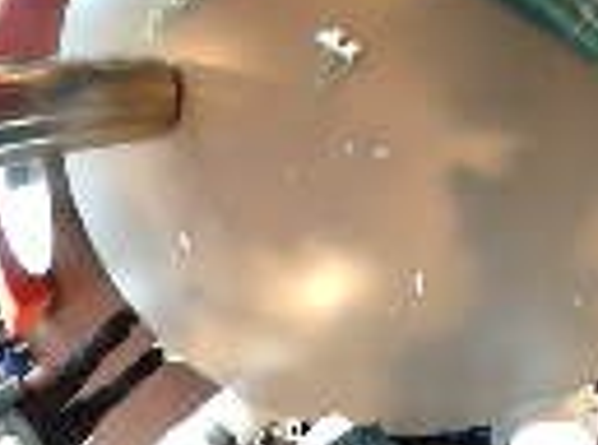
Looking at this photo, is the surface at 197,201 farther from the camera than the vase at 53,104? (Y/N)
Y
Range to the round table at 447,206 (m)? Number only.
0.285
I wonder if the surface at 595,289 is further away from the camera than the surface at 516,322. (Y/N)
N
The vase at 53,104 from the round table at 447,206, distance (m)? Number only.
0.357
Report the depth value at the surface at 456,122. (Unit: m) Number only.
0.270
